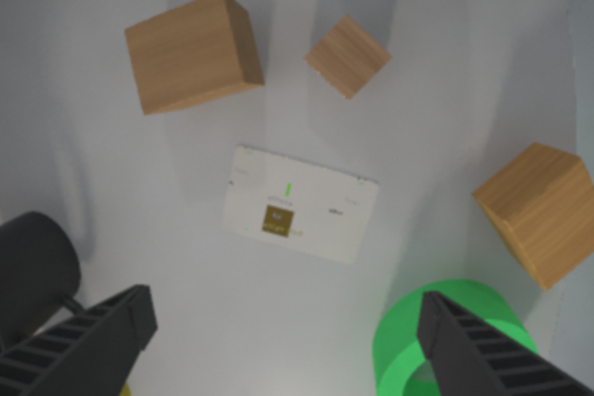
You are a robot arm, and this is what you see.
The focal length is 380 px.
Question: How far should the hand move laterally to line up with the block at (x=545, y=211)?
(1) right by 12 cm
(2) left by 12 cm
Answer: 1

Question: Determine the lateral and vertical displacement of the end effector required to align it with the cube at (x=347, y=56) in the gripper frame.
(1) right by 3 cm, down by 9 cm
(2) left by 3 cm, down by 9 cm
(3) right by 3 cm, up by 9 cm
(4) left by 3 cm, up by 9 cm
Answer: 3

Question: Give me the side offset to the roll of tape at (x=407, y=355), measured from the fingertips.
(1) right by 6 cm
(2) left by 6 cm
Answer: 1

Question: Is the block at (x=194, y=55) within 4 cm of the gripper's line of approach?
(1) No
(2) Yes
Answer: 1

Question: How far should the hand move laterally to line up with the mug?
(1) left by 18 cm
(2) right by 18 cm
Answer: 1

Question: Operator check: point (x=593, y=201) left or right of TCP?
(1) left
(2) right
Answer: 2

